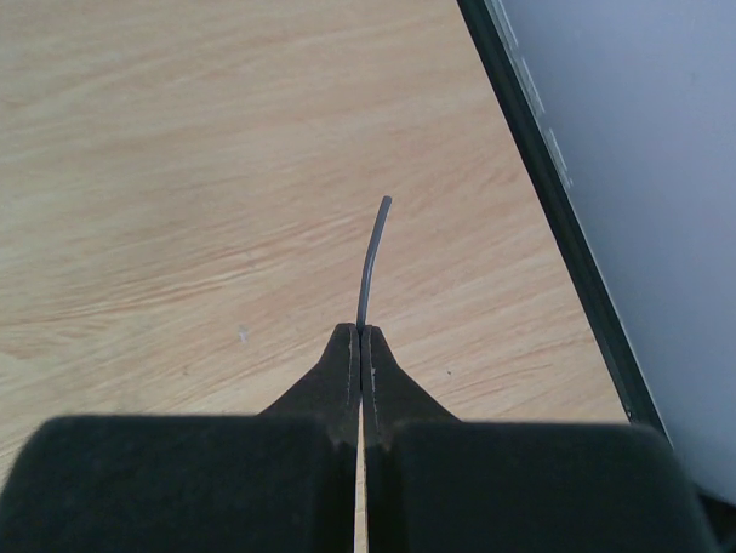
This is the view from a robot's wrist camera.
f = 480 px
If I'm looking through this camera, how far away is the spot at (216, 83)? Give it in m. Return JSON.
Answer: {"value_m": 0.289}
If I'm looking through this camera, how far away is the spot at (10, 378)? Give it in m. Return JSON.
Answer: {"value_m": 0.237}
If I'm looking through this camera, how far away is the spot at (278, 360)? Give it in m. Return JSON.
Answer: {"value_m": 0.279}
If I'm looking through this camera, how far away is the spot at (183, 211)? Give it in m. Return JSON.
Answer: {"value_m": 0.273}
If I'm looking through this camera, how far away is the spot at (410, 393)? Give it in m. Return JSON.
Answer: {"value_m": 0.090}
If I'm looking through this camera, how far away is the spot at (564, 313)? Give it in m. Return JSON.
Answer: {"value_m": 0.346}
